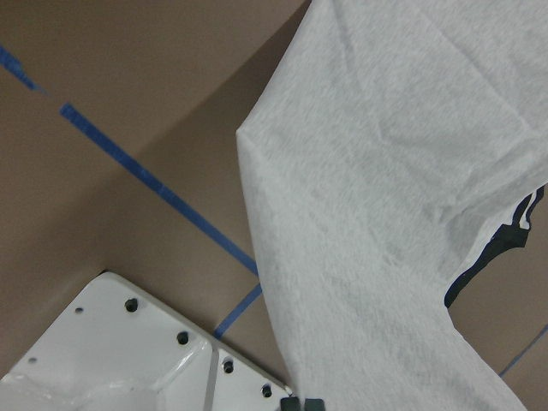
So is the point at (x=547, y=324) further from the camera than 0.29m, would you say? yes
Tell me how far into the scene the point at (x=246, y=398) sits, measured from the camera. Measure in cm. 41.2cm, roughly.
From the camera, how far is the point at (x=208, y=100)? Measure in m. About 0.331m from the camera.
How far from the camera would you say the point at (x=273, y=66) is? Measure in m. Its depth is about 0.335m.
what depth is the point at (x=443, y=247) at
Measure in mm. About 442mm from the camera.
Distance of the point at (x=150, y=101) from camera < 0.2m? no
